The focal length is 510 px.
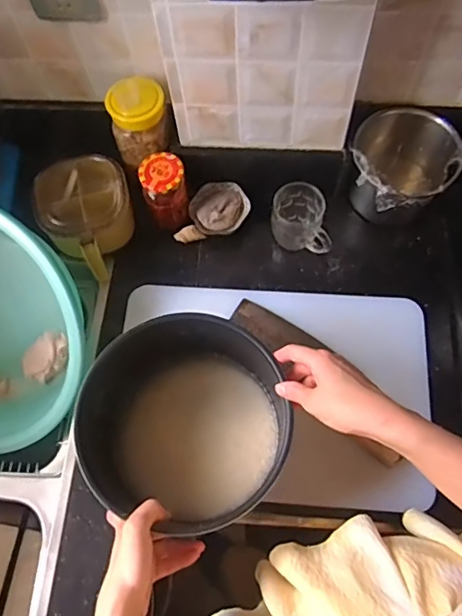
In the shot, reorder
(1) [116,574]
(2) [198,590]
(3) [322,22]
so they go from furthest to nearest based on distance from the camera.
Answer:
(2) [198,590], (3) [322,22], (1) [116,574]

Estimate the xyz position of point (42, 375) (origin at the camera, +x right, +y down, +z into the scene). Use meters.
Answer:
(-0.300, 0.107, 0.813)

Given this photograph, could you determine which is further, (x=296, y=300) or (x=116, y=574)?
(x=296, y=300)

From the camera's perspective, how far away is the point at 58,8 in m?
0.654

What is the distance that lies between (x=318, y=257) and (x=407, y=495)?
363mm

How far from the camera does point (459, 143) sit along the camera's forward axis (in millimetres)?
745

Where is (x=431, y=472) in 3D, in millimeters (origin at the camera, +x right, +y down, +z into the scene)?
(177, 145, 452)

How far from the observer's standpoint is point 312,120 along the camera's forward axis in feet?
2.321

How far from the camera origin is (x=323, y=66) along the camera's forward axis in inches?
24.41

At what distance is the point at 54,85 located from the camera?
2.583 ft

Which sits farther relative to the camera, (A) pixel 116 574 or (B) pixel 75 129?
(B) pixel 75 129

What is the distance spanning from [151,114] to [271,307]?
1.064ft

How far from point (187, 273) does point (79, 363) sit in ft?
0.752

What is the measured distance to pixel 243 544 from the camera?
1.325m

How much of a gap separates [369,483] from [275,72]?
0.533 meters

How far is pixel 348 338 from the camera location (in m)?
0.728

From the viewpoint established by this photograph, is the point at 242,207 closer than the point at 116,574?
No

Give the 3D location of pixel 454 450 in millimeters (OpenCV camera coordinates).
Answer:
(195, 124, 446)

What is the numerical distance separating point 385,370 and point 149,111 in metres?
0.492

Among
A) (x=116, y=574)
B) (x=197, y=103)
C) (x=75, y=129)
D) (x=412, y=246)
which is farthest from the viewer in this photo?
(x=75, y=129)

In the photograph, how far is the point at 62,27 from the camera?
688 millimetres

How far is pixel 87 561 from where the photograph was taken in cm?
65.1

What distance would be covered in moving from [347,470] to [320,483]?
0.040m
